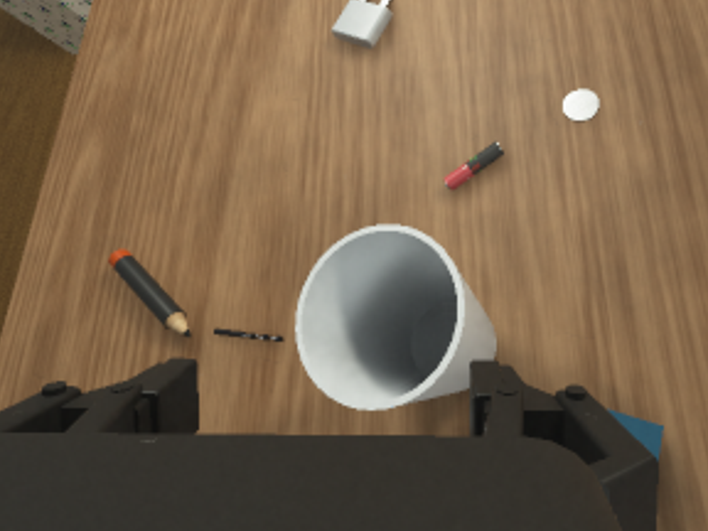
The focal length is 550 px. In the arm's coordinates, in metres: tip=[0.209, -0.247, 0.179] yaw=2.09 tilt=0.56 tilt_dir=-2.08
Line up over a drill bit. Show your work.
Drill bit: pixel (251, 335)
Spot straight below the gripper: (500, 410)
Gap right in the picture ≈ -0.175 m
Gap up in the picture ≈ 0.048 m
Picture right, in the arm's axes = (cos(yaw), sin(yaw)) = (cos(2.09), sin(2.09)) = (-0.496, 0.868)
Picture up, in the arm's axes = (-sin(yaw), cos(yaw)) = (-0.868, -0.496)
Move = gap right × picture right + gap up × picture up = -0.175 × (-0.496, 0.868) + 0.048 × (-0.868, -0.496) = (0.045, -0.176) m
Target = tip + move = (0.209, -0.247) + (0.045, -0.176) = (0.254, -0.423) m
Distance to move = √(0.045² + (-0.176)²) = 0.182 m
Lined up already (within 0.02 m)? 0.182 ≥ 0.02, so no
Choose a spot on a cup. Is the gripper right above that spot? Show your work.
Cup: pixel (389, 320)
Spot straight below the gripper: (500, 410)
Gap right in the picture ≈ -0.056 m
Gap up in the picture ≈ 0.048 m
Picture right, in the arm's axes = (cos(yaw), sin(yaw)) = (cos(2.09), sin(2.09)) = (-0.496, 0.868)
Picture up, in the arm's axes = (-sin(yaw), cos(yaw)) = (-0.868, -0.496)
Move = gap right × picture right + gap up × picture up = -0.056 × (-0.496, 0.868) + 0.048 × (-0.868, -0.496) = (-0.014, -0.072) m
Target = tip + move = (0.209, -0.247) + (-0.014, -0.072) = (0.195, -0.319) m
Distance to move = √((-0.014)² + (-0.072)²) = 0.073 m
Lined up (within 0.02 m)? 0.073 ≥ 0.02, so no
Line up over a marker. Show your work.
Marker: pixel (148, 291)
Spot straight below the gripper: (500, 410)
Gap right in the picture ≈ -0.263 m
Gap up in the picture ≈ 0.082 m
Picture right, in the arm's axes = (cos(yaw), sin(yaw)) = (cos(2.09), sin(2.09)) = (-0.496, 0.868)
Picture up, in the arm's axes = (-sin(yaw), cos(yaw)) = (-0.868, -0.496)
Move = gap right × picture right + gap up × picture up = -0.263 × (-0.496, 0.868) + 0.082 × (-0.868, -0.496) = (0.059, -0.269) m
Target = tip + move = (0.209, -0.247) + (0.059, -0.269) = (0.268, -0.516) m
Distance to move = √(0.059² + (-0.269)²) = 0.275 m
Lined up already (within 0.02 m)? 0.275 ≥ 0.02, so no
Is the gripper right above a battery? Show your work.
Battery: pixel (473, 165)
Spot straight below the gripper: (500, 410)
Gap right in the picture ≈ -0.010 m
Gap up in the picture ≈ 0.153 m
Picture right, in the arm's axes = (cos(yaw), sin(yaw)) = (cos(2.09), sin(2.09)) = (-0.496, 0.868)
Picture up, in the arm's axes = (-sin(yaw), cos(yaw)) = (-0.868, -0.496)
Move = gap right × picture right + gap up × picture up = -0.010 × (-0.496, 0.868) + 0.153 × (-0.868, -0.496) = (-0.128, -0.085) m
Target = tip + move = (0.209, -0.247) + (-0.128, -0.085) = (0.081, -0.332) m
Distance to move = √((-0.128)² + (-0.085)²) = 0.154 m
Lined up (within 0.02 m)? 0.154 ≥ 0.02, so no
